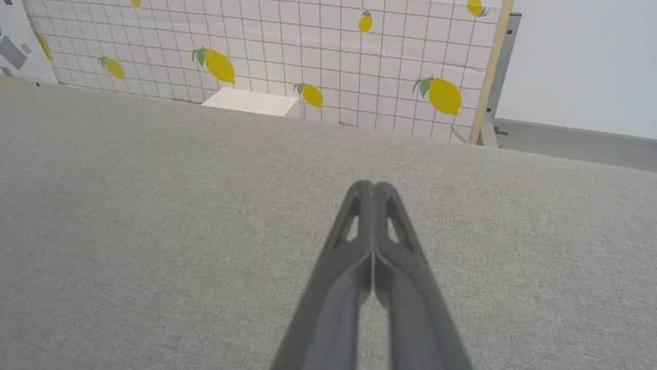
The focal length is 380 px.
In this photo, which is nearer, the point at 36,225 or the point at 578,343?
the point at 578,343

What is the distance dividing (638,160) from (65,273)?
109.1cm

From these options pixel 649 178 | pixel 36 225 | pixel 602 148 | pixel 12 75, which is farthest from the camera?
pixel 12 75

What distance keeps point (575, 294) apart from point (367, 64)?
0.638 metres

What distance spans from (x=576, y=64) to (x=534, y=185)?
0.651 metres

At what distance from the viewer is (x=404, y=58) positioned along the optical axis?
762 millimetres

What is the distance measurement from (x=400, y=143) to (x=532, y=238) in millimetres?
152

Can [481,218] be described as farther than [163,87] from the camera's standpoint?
No

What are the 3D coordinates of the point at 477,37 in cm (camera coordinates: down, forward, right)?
(-28.1, 69.3, 28.3)

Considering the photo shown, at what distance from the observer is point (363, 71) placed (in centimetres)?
80.6

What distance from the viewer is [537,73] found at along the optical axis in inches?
33.28

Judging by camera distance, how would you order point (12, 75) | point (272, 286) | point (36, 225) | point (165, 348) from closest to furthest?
point (165, 348), point (272, 286), point (36, 225), point (12, 75)

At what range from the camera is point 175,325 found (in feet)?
0.762

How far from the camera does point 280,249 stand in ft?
0.894

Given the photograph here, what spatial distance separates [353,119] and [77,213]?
647 mm

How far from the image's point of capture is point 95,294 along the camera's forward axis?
24.7 centimetres

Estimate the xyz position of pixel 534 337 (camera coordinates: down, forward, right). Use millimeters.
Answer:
(93, 231, 126)

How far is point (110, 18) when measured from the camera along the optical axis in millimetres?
909

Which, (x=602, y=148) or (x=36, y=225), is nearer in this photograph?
(x=36, y=225)

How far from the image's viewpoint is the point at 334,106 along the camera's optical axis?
2.887ft

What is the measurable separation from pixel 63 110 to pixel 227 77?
20.00 inches

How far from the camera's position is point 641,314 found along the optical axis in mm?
241

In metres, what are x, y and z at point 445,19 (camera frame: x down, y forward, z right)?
(-0.315, 0.691, 0.220)
